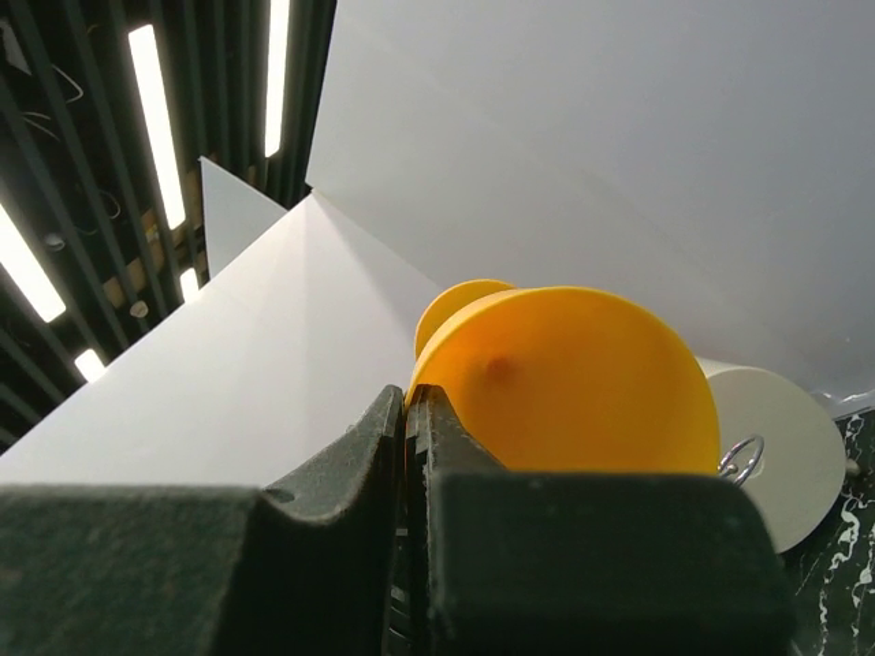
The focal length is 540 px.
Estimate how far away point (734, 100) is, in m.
0.601
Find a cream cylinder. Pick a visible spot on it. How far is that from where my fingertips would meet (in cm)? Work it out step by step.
Where the fingertips would meet: at (409, 393), depth ≈ 14.9 cm
Cream cylinder: at (795, 485), depth ≈ 65.6 cm
Forward = object depth - fingertip depth = 65.6 - 14.9 = 50.7 cm
Right of the fingertips ≈ 44.7 cm
Down from the fingertips ≈ 17.1 cm
Straight-line distance = √(forward² + right² + down²) = √(50.7² + 44.7² + 17.1²) = 69.7 cm
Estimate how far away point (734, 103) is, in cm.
60.3
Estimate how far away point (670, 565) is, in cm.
3.1
